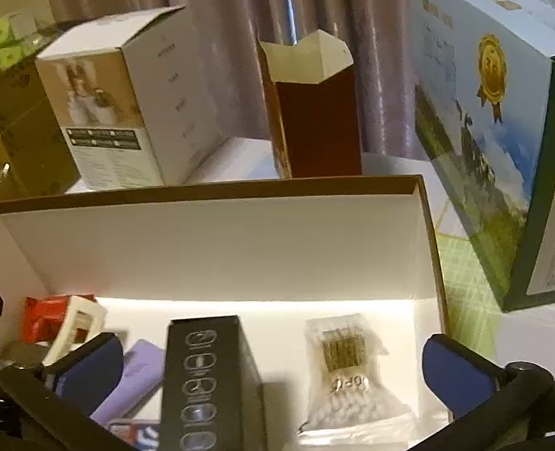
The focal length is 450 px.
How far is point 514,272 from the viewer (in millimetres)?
293

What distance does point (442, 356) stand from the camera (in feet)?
0.374

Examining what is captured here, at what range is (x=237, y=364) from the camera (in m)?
0.238

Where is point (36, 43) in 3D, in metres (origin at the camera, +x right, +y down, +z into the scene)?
(-0.690, -0.521, 1.120)

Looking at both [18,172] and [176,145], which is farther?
[18,172]

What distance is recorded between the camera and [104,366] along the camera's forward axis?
0.359 ft

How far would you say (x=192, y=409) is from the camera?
22.0 cm

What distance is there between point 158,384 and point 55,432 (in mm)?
281

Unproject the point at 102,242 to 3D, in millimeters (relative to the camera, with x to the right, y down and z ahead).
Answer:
(-140, 14, 350)

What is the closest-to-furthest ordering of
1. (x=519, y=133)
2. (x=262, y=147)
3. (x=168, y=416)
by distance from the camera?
(x=168, y=416) < (x=519, y=133) < (x=262, y=147)

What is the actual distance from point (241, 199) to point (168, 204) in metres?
0.053

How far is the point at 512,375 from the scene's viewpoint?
0.283 feet

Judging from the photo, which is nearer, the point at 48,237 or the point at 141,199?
the point at 141,199

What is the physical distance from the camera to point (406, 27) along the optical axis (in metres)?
1.171

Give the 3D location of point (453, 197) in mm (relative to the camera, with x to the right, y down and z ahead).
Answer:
(167, -27, 417)

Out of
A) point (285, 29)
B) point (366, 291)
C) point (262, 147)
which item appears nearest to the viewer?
point (366, 291)

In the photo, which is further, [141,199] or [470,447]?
[141,199]

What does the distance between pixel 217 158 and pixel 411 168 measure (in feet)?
0.754

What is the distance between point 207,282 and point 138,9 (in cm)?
132.8

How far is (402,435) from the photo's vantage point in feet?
0.874

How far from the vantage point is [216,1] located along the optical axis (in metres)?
1.334

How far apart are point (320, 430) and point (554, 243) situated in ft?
0.657

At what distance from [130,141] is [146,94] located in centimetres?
5.6
